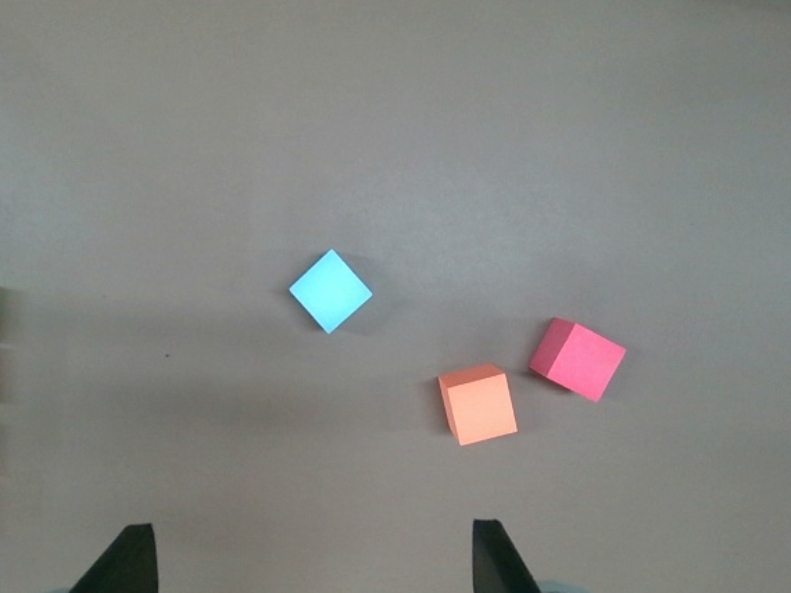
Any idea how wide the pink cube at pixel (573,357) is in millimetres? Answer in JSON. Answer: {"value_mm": 75}
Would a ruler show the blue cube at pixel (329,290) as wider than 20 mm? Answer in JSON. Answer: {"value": true}
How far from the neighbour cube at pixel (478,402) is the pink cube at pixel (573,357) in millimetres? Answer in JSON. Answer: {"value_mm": 106}
